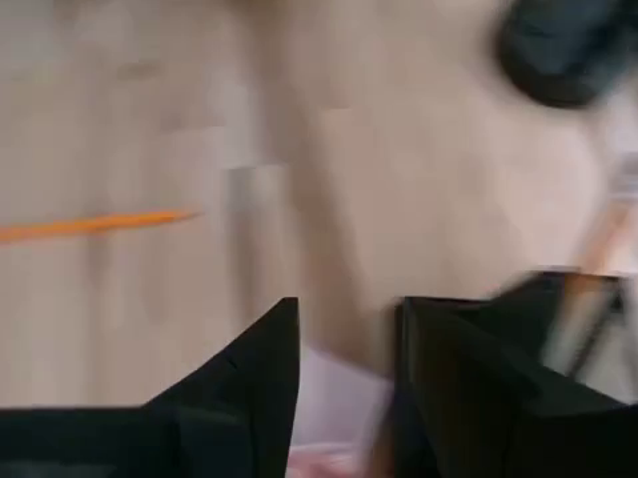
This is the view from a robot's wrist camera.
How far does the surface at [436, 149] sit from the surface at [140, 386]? The distance is about 27.4 cm.
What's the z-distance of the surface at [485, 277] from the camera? It's roughly 31.2 cm from the lens.
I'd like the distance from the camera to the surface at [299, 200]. Approximately 32.2 cm.
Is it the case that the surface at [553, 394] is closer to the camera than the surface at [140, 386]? yes
